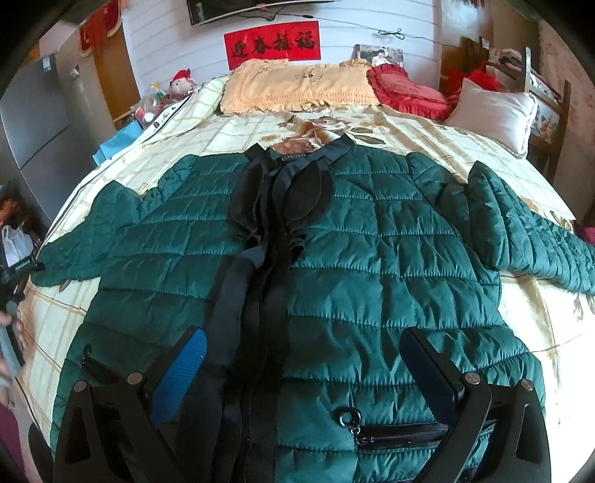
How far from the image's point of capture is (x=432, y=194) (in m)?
0.229

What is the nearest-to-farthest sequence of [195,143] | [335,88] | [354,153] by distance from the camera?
[354,153], [195,143], [335,88]

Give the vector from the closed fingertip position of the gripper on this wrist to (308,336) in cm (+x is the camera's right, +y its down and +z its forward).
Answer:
(0.5, 1.2, 1.8)

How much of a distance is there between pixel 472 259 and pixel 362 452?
0.189 meters

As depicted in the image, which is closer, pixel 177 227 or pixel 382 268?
pixel 382 268

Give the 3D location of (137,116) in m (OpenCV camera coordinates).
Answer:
(-0.857, -0.781, 0.791)

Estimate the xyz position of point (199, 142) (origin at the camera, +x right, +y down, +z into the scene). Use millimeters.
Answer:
(-262, -317, 498)

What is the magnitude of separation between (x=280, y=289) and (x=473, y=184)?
252mm

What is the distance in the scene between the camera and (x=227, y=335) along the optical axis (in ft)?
0.504

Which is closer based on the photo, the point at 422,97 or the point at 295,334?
the point at 295,334

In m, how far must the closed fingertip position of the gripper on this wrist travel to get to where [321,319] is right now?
0.030

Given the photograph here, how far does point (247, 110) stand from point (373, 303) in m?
0.939

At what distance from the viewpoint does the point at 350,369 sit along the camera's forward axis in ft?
0.414

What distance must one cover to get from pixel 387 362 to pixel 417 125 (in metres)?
0.616

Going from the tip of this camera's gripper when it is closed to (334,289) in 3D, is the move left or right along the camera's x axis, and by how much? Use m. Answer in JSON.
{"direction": "right", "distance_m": 0.025}

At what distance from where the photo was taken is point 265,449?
3.95 inches

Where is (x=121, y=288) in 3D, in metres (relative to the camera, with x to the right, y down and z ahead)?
(-0.191, 0.026, 0.190)

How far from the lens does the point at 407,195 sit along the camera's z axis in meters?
0.236

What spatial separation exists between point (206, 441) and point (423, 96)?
1.087m

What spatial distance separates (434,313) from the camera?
15.4cm

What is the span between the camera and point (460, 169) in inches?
12.72

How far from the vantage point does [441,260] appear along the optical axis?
18.1 cm

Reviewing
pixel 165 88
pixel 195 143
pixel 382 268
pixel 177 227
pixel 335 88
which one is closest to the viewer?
pixel 382 268

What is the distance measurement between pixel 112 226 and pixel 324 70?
1013 mm

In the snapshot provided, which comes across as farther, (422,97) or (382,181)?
(422,97)

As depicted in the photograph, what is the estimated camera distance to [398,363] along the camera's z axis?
0.405 feet

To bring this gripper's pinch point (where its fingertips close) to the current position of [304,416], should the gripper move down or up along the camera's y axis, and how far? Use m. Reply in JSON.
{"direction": "down", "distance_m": 0.051}
